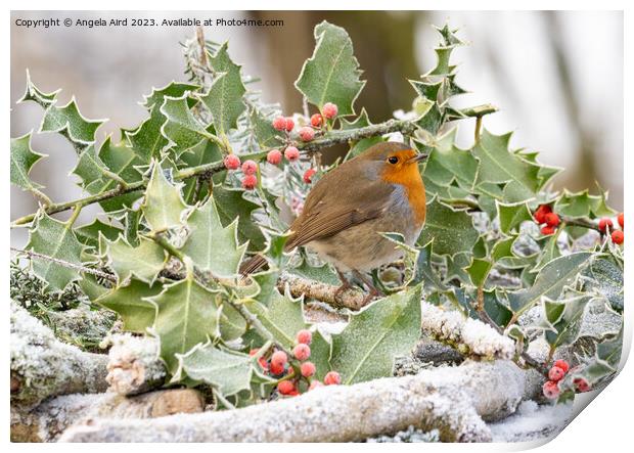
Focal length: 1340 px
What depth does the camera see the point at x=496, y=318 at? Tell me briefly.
Estimated at 815 millimeters.
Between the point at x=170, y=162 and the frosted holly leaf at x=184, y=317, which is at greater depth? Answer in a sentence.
The point at x=170, y=162 is deeper.
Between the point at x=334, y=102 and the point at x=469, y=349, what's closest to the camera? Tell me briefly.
Going with the point at x=469, y=349.
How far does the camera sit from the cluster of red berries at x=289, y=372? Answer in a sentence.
The cluster of red berries at x=289, y=372 sits about 758 millimeters away.
